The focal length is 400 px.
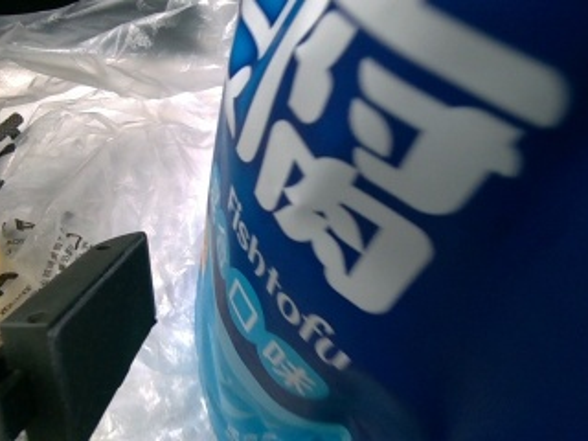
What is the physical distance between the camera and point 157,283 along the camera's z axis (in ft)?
0.59

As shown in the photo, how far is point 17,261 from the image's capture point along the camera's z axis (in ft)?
0.56

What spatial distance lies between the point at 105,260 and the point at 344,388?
2.04 inches

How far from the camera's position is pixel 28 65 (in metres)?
0.16

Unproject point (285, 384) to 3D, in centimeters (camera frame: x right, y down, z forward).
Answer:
(-0.2, 3.1, 7.5)

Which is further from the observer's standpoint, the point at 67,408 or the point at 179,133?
the point at 179,133

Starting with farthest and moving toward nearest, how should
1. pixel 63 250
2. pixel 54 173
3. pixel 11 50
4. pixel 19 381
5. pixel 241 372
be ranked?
pixel 54 173 > pixel 63 250 > pixel 11 50 > pixel 241 372 > pixel 19 381

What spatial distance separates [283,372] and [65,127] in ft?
0.63

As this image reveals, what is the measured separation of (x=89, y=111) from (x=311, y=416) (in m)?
0.20

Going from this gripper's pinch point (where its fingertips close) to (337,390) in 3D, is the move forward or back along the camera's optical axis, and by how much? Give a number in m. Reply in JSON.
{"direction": "back", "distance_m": 0.045}

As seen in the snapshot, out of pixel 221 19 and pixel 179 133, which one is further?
pixel 179 133

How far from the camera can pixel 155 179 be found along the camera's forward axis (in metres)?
0.22

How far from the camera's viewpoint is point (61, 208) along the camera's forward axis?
0.19 metres

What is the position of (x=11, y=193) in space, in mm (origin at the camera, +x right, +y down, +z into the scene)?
(-136, -13, 189)

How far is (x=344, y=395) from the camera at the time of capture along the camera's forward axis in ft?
0.22

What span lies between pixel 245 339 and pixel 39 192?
0.17 meters

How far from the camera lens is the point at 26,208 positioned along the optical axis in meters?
0.19

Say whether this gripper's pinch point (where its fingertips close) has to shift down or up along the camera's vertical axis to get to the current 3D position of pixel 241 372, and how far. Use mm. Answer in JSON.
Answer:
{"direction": "down", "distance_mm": 26}

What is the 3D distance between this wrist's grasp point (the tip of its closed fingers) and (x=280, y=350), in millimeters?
45

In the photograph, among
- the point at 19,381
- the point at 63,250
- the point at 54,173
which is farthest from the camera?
the point at 54,173

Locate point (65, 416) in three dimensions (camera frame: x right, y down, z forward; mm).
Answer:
(-36, 31, 62)

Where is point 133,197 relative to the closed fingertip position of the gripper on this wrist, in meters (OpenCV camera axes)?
(-0.092, -0.019, 0.096)

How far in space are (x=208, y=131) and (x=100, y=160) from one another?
6.9 centimetres

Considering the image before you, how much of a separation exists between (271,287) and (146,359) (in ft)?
0.38

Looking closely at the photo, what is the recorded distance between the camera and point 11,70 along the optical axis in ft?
0.51

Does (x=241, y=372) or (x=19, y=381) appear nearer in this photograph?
(x=19, y=381)

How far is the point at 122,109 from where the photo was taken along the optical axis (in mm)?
222
